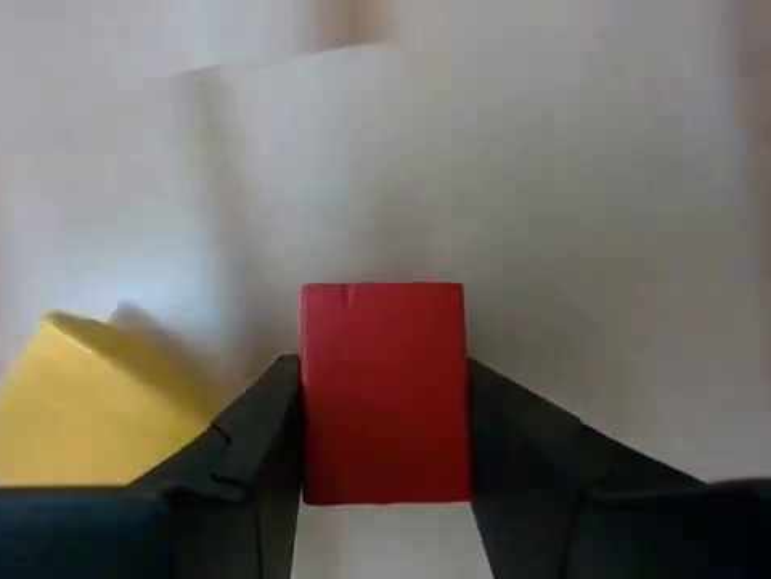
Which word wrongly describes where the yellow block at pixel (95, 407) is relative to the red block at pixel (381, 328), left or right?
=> Right.
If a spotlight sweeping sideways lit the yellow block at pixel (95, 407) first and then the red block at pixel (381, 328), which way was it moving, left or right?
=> Right.
